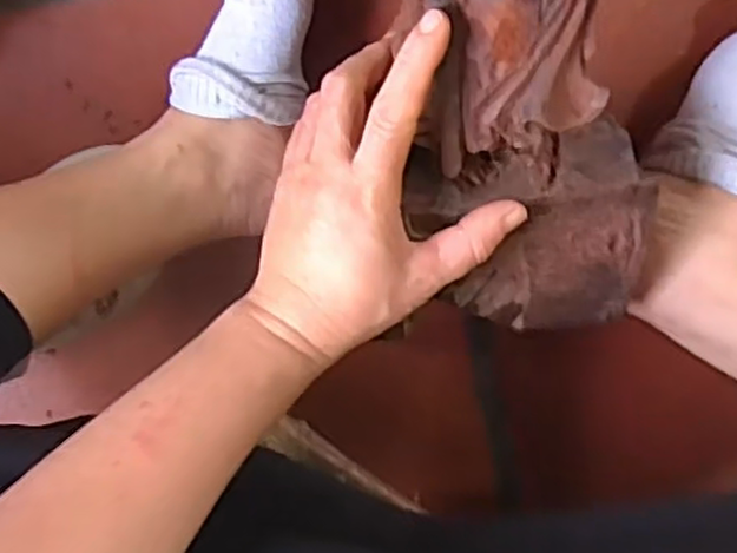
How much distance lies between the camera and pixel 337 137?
37.0 centimetres

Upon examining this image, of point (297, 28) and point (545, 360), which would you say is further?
point (545, 360)

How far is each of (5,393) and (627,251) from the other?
0.394 metres

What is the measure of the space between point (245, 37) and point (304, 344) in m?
0.188

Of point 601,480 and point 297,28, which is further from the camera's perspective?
point 601,480

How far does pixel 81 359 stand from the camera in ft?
1.970

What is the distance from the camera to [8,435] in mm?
434

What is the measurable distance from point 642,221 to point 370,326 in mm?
150

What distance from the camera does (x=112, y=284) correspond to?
1.545 ft

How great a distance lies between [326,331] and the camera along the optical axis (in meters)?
0.381

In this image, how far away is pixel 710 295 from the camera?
483 millimetres

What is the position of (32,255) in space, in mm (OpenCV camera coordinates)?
(-172, -12, 425)

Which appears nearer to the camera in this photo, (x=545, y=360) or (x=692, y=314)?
(x=692, y=314)

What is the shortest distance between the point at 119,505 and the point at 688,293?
0.320 meters

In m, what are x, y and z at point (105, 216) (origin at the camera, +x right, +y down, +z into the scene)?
(-0.144, -0.034, 0.454)

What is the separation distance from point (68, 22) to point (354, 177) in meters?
0.277

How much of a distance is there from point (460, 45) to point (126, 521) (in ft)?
0.771

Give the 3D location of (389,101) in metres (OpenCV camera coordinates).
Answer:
(0.008, -0.074, 0.351)

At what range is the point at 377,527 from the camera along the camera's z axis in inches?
15.99

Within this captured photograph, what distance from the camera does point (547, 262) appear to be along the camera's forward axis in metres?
0.440

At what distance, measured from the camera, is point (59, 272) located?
0.436 metres
